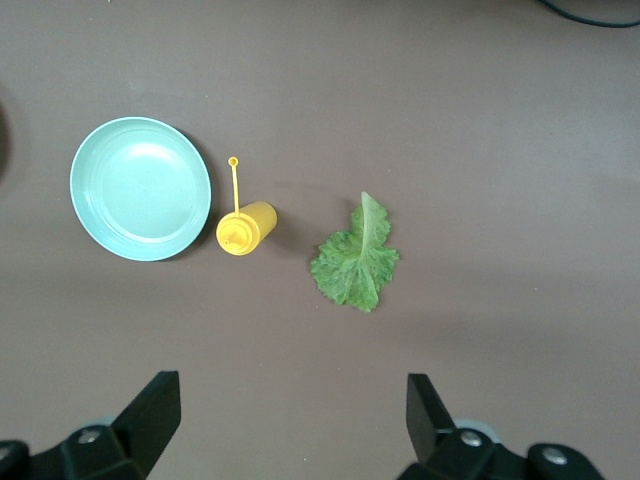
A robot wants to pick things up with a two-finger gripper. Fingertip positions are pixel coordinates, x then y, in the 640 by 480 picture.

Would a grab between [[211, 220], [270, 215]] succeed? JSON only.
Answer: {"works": true}

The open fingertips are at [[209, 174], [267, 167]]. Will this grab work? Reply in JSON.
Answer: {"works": false, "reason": "off_balance"}

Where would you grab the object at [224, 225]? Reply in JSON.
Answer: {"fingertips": [[225, 195], [254, 257]]}

